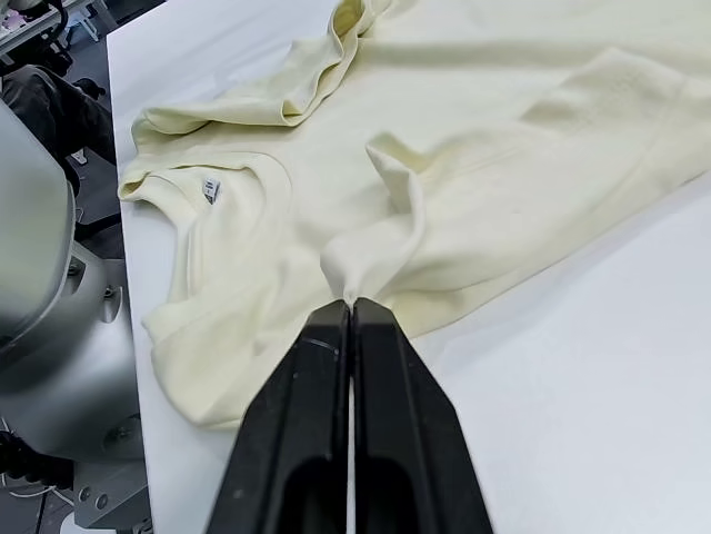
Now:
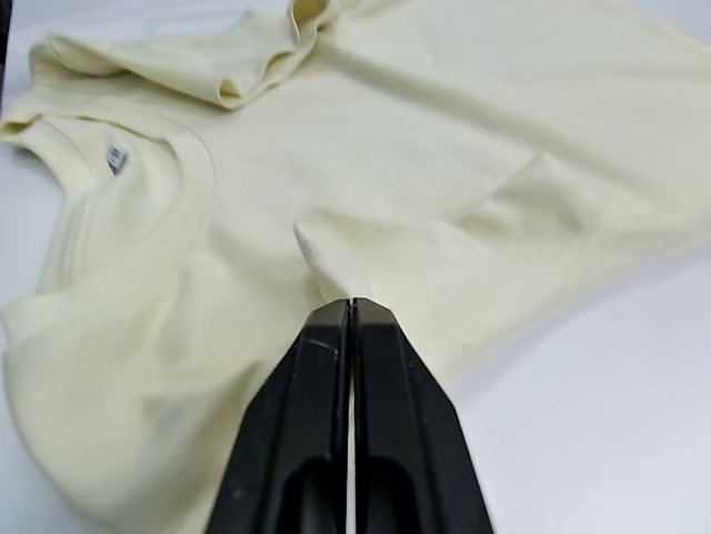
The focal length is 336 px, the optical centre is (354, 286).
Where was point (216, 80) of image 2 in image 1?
[278, 106]
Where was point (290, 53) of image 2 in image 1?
[337, 64]
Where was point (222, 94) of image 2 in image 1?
[285, 115]
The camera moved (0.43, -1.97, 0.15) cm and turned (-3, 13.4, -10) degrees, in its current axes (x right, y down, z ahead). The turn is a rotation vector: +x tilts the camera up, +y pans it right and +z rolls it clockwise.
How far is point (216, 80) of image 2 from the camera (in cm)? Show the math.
In image 1: (278, 106)
Lens distortion: small
Without the rotation = (278, 106) rotated by (3, -13.4, 10) degrees = (225, 49)
Shift in y = 49 - 80 = -31 px
Pixels from centre = 49 - 286 = -237 px
Depth = (focal length * move down - pixels from centre * move ahead) / shift = (336 * (-1.97) - (-237) * 0.15) / (-31) = (-661.92 - (-35.55)) / (-31) = -626.37 / (-31) = 20.2 cm
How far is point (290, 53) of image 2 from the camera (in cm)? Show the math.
In image 1: (337, 64)
Lens distortion: small
Without the rotation = (337, 64) rotated by (3, -13.4, 10) degrees = (298, 25)
Shift in y = 25 - 53 = -28 px
Pixels from centre = 25 - 286 = -261 px
Depth = (focal length * move down - pixels from centre * move ahead) / shift = (336 * (-1.97) - (-261) * 0.15) / (-28) = (-661.92 - (-39.15)) / (-28) = -622.77 / (-28) = 22.2 cm
